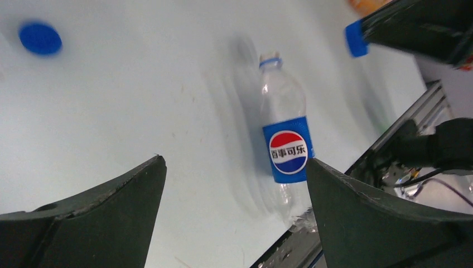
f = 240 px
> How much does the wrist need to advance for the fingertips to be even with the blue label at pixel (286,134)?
The blue label at pixel (286,134): 113 millimetres.
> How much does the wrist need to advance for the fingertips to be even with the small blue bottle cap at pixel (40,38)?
The small blue bottle cap at pixel (40,38): 133 millimetres.
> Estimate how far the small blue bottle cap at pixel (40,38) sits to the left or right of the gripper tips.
Around 185 millimetres left.
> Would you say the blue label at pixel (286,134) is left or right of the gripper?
My answer: right.
